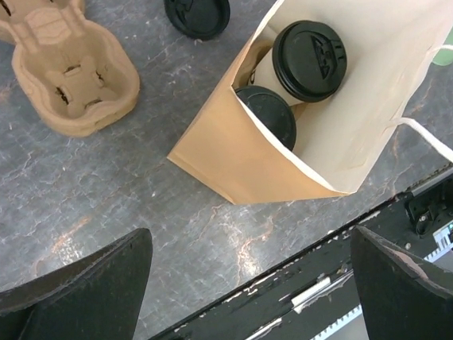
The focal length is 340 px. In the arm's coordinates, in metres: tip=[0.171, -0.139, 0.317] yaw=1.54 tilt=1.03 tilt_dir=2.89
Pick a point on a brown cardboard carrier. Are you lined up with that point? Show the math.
Brown cardboard carrier: at (76, 75)
Going straight down, the gripper lands at: (168, 230)
Gap right in the picture ≈ -0.109 m
Gap up in the picture ≈ 0.175 m
Picture right, in the arm's axes = (cos(yaw), sin(yaw)) = (cos(1.54), sin(1.54)) = (0.031, 1.000)
Picture up, in the arm's axes = (-sin(yaw), cos(yaw)) = (-1.000, 0.031)
Move = gap right × picture right + gap up × picture up = -0.109 × (0.031, 1.000) + 0.175 × (-1.000, 0.031) = (-0.178, -0.104) m
Goal = tip + move = (0.171, -0.139) + (-0.178, -0.104) = (-0.007, -0.243) m
Length of the move = √((-0.178)² + (-0.104)²) = 0.206 m
Lined up (within 0.02 m)? 0.206 ≥ 0.02, so no
